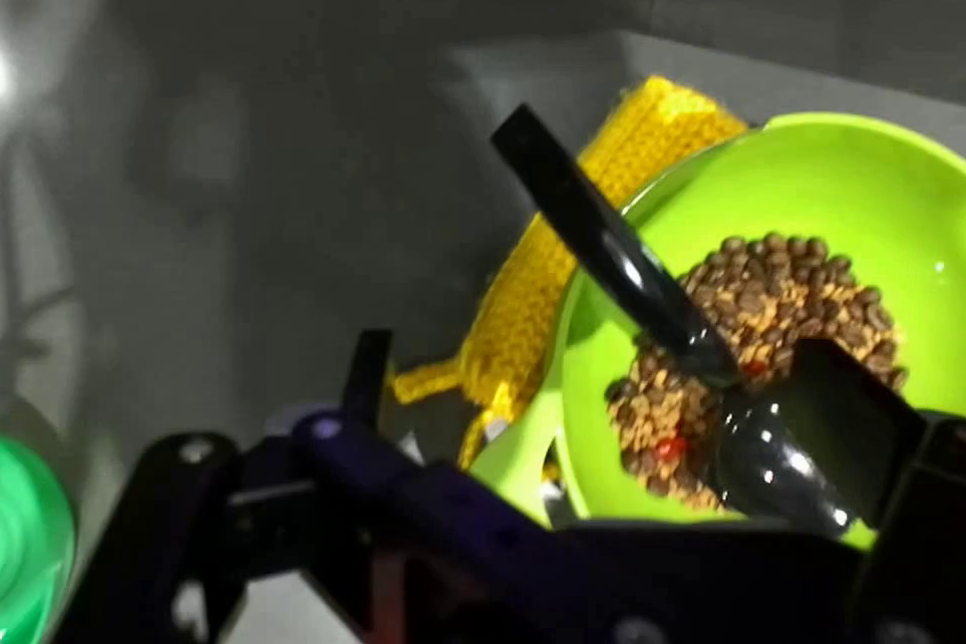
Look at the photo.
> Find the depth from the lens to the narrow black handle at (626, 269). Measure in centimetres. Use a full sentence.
Seen from the camera, the narrow black handle at (626, 269) lies at a depth of 23.5 cm.
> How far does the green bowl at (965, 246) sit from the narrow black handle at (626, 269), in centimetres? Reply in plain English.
Straight-line distance, the narrow black handle at (626, 269) to the green bowl at (965, 246): 15.4 cm.
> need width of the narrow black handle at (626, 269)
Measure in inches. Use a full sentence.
Width-wise, the narrow black handle at (626, 269) comes in at 0.8 in.
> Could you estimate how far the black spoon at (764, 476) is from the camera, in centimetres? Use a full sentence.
The black spoon at (764, 476) lies at roughly 29.1 cm from the camera.
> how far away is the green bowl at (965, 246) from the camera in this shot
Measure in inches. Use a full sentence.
Measured from the camera, the green bowl at (965, 246) is 11.4 in away.
